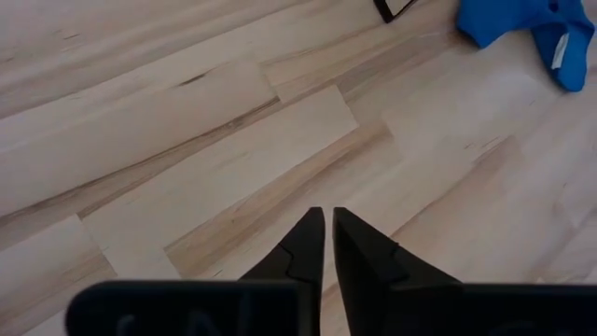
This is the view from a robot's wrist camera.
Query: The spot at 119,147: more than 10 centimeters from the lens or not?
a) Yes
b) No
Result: a) Yes
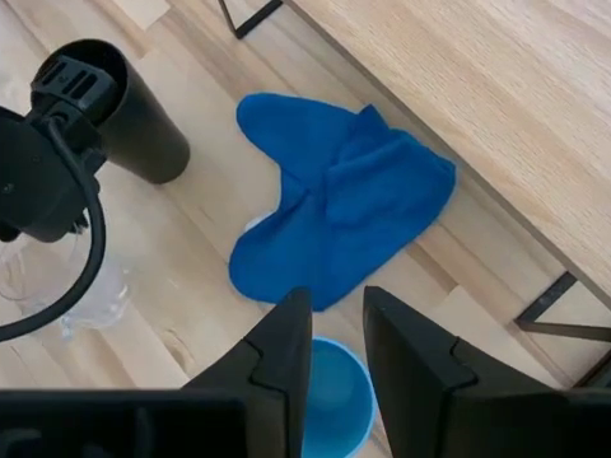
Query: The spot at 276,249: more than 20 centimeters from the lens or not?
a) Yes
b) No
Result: a) Yes
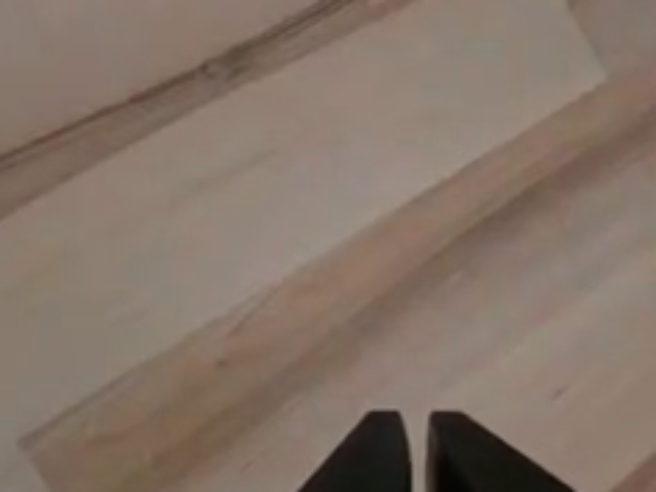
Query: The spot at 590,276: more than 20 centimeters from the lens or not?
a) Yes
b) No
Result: a) Yes
